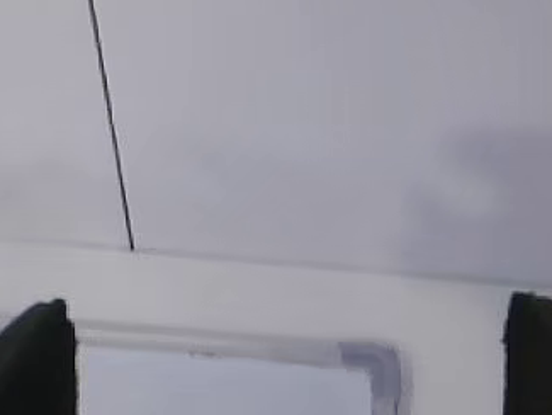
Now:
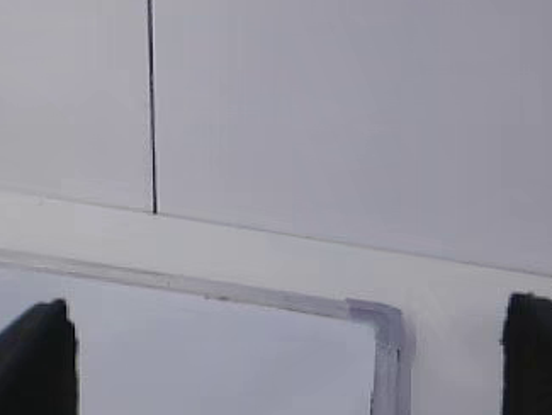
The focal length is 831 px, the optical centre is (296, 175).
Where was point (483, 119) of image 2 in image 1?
[469, 148]
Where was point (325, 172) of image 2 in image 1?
[305, 206]
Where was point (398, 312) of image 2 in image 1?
[392, 353]
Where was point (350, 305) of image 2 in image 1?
[342, 350]
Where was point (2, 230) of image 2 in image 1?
out of view
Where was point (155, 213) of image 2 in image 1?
[133, 250]
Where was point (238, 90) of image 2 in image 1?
[203, 134]
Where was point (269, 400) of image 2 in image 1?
out of view
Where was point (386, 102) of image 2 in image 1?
[363, 137]
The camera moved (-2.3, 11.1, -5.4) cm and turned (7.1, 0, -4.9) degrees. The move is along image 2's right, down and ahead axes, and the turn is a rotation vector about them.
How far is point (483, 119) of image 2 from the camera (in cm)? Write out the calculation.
Same point in image 1: (469, 148)
Lens distortion: small
Corrected for the turn = (469, 148) rotated by (-7.1, 0, 4.9) degrees = (467, 266)
Shift in y = 266 - 119 = 147 px
Pixels from centre = 266 - 175 = 91 px
Depth = (focal length * move down - pixels from centre * move ahead) / shift = (831 * 11.1 - 91 * (-5.4)) / 147 = (9224.1 - (-491.4)) / 147 = 9715.5 / 147 = 66.1 cm
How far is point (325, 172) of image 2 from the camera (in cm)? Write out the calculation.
Same point in image 1: (305, 206)
Lens distortion: small
Corrected for the turn = (305, 206) rotated by (-7.1, 0, 4.9) degrees = (298, 311)
Shift in y = 311 - 172 = 139 px
Pixels from centre = 311 - 175 = 136 px
Depth = (focal length * move down - pixels from centre * move ahead) / shift = (831 * 11.1 - 136 * (-5.4)) / 139 = (9224.1 - (-734.4)) / 139 = 9958.5 / 139 = 71.6 cm
